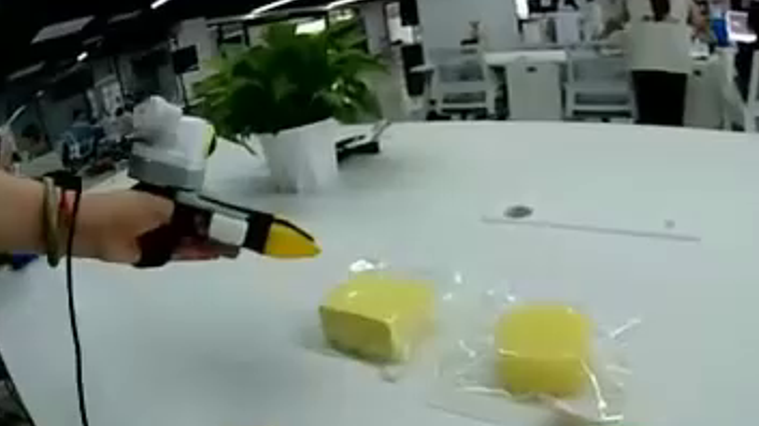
(1) Is the yellow silicone block at (542, 336) more than 4 cm wide, edge to edge?
Solution: Yes
(2) Estimate how far from the lens the yellow silicone block at (542, 336) is.
Solution: Approximately 33.2 cm
